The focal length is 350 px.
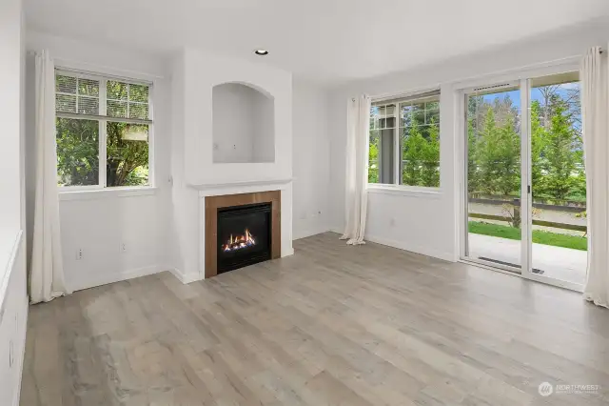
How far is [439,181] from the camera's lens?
514 cm

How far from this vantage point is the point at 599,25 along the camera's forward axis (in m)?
3.39

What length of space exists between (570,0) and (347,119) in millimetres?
3534

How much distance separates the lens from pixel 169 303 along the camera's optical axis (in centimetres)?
351

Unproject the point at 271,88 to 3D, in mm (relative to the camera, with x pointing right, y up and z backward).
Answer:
(-452, 1578, -4875)

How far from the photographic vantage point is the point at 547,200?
4.06 m

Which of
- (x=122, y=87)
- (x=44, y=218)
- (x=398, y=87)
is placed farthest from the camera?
(x=398, y=87)

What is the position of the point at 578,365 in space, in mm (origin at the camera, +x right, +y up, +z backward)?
(1859, -1103, -2408)

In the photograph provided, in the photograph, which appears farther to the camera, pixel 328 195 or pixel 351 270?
pixel 328 195

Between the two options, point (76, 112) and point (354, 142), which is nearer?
point (76, 112)

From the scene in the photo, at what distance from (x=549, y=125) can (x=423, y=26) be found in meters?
1.90

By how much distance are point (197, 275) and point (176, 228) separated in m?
0.63

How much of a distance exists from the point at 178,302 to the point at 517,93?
14.8 feet

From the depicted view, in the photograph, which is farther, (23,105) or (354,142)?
(354,142)

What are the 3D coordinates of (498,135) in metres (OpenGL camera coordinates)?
(2.44, 0.85, -4.47)

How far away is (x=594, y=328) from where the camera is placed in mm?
2945

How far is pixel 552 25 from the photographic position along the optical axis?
3398mm

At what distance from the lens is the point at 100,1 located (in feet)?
9.35

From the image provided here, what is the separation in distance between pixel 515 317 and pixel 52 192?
14.9 ft

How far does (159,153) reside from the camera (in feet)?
14.5

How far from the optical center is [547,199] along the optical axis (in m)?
4.06

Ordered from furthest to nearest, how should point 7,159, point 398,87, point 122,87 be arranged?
1. point 398,87
2. point 122,87
3. point 7,159

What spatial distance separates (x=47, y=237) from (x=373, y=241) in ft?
14.8
